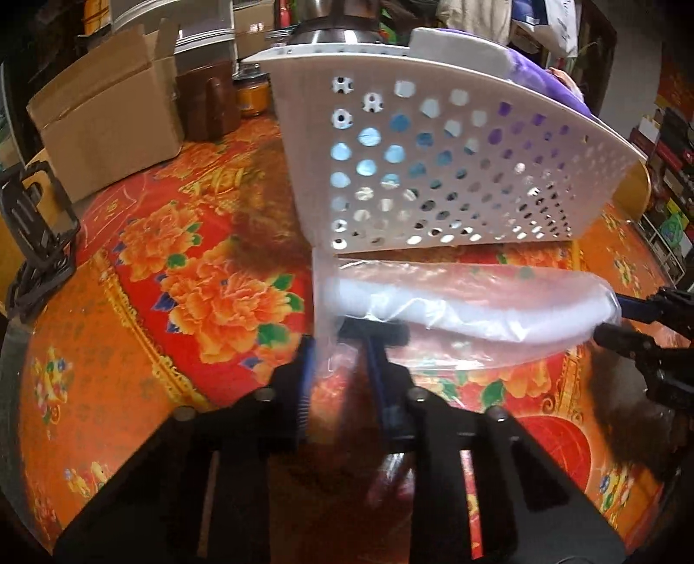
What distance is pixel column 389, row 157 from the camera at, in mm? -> 105 mm
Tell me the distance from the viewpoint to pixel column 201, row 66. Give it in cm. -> 28.9 cm
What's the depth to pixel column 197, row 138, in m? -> 0.306 m
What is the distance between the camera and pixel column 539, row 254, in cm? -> 18.1 cm
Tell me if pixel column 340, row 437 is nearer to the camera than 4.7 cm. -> no
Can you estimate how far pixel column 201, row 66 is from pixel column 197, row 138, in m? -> 0.146 m
